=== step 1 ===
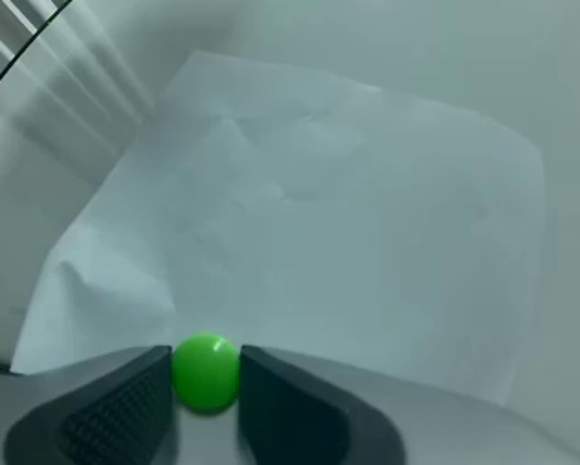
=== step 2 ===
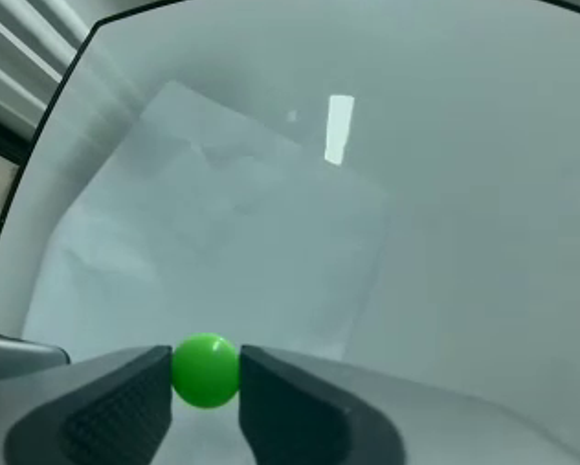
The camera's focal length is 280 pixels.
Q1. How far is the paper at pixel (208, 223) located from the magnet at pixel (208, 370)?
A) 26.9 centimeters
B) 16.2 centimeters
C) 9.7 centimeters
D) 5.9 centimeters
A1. B)

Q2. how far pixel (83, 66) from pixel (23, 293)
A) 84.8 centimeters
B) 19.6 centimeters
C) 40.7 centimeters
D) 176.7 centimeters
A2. C)

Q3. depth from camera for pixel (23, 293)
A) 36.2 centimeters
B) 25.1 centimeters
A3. B)

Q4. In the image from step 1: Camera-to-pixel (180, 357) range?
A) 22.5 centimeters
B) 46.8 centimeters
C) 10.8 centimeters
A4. C)

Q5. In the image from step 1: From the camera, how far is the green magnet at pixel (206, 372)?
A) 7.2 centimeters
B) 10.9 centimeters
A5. B)

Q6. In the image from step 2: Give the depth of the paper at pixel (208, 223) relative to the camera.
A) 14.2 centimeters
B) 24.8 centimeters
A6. B)

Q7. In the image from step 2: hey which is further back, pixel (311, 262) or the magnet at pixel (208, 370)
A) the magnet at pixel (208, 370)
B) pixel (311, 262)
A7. B)

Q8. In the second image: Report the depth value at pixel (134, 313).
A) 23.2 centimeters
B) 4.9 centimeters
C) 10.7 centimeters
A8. A)

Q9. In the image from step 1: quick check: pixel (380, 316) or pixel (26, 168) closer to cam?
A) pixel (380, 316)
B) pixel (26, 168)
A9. A)

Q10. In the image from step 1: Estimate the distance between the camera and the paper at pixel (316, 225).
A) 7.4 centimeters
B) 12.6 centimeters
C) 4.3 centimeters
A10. B)

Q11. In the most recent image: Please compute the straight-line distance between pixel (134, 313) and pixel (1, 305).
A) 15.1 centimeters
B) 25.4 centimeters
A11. B)

